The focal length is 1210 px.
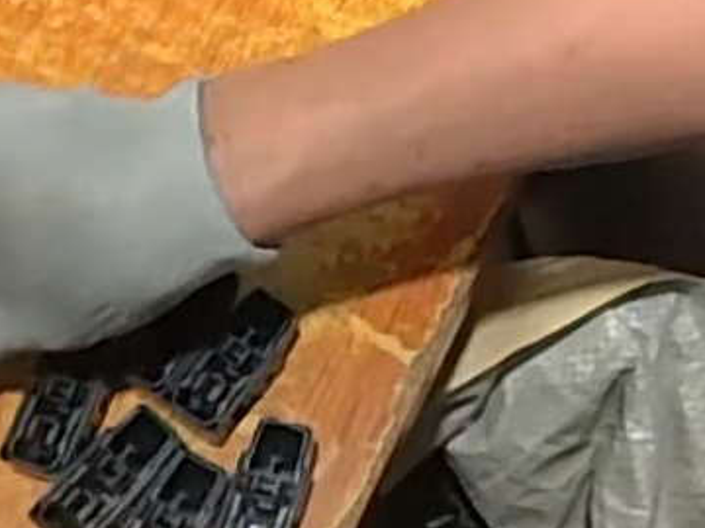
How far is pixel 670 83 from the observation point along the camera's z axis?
0.344m

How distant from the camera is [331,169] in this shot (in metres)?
0.342

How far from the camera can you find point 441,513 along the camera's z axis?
0.615m

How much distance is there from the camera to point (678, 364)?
52.8 centimetres

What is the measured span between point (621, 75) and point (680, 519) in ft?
0.889

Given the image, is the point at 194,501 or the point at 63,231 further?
the point at 194,501

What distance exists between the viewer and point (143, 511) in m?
0.380

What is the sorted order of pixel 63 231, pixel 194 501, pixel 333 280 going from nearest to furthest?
pixel 63 231 < pixel 194 501 < pixel 333 280

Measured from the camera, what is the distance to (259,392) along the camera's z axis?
1.338 feet

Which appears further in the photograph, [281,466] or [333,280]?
[333,280]

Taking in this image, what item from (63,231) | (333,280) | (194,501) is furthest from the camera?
(333,280)

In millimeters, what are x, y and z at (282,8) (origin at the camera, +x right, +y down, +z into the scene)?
(-27, -101, 481)

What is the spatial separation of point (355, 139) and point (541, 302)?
0.614 feet

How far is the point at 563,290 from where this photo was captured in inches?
19.87

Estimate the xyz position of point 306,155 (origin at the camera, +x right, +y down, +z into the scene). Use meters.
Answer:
(-0.013, -0.030, 0.339)

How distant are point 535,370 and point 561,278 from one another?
0.041m

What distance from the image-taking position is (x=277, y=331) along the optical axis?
40.7 centimetres

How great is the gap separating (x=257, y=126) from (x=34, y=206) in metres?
0.065

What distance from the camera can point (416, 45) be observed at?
0.349m

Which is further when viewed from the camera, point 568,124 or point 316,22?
point 316,22

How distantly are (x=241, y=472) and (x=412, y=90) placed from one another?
0.443 feet

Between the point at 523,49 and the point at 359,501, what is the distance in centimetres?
15.7

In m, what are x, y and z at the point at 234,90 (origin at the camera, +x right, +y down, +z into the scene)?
(-0.034, -0.050, 0.351)
